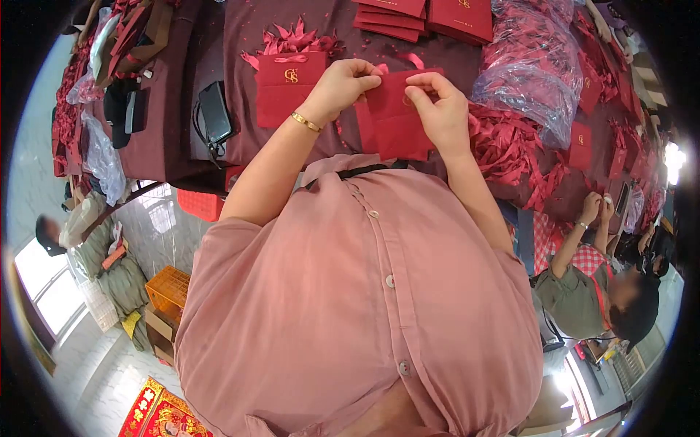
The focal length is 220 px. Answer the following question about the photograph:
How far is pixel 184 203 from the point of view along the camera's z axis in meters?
0.942

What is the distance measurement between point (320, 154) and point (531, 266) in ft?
3.058

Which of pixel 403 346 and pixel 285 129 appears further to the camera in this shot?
pixel 285 129

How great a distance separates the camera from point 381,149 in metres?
0.341

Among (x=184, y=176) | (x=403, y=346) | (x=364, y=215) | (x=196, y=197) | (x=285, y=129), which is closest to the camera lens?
(x=403, y=346)

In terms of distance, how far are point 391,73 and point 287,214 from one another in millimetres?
257

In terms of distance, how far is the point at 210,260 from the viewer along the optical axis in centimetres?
22.0

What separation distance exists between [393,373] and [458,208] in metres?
0.220

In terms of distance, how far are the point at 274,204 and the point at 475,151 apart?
1.414 feet

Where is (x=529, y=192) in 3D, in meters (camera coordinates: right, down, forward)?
(0.500, -0.070, 0.470)

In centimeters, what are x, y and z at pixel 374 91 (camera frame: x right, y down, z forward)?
(3.7, -18.8, 29.2)

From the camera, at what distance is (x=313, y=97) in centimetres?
24.8

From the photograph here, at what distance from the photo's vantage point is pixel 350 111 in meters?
0.454

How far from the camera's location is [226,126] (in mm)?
456

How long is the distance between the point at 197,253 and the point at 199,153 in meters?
0.419

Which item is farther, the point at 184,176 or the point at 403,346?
the point at 184,176

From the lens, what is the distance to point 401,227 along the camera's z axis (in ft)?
0.713

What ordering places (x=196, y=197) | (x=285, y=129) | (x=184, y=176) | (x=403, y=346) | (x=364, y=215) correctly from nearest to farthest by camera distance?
(x=403, y=346) → (x=364, y=215) → (x=285, y=129) → (x=184, y=176) → (x=196, y=197)

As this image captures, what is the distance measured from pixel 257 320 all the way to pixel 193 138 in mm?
583

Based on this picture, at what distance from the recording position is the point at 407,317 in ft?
0.512

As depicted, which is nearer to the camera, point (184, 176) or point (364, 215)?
point (364, 215)

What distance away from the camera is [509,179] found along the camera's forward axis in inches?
17.06

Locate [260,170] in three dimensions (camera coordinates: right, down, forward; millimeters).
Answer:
(-114, -60, 264)
